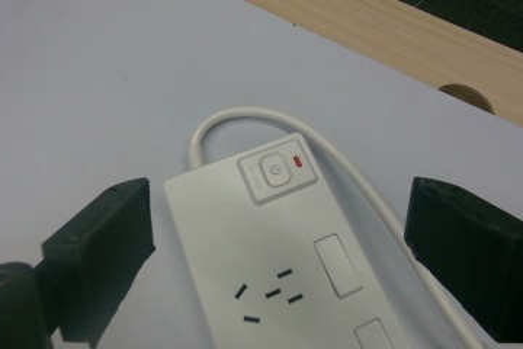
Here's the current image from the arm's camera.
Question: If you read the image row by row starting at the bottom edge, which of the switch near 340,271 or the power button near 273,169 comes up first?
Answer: the switch

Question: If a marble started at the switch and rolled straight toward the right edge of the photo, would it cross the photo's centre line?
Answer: no

